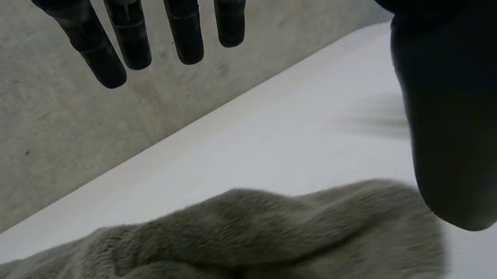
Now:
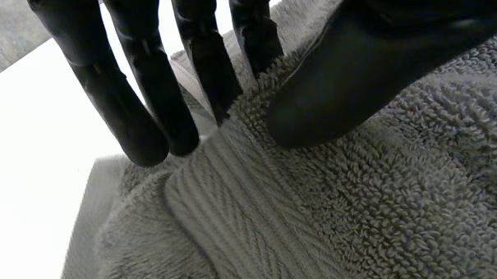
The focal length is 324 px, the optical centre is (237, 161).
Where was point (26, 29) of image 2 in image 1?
[175, 115]
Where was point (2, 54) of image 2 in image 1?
[154, 133]
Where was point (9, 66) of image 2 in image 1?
[156, 143]
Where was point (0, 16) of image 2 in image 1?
[160, 106]
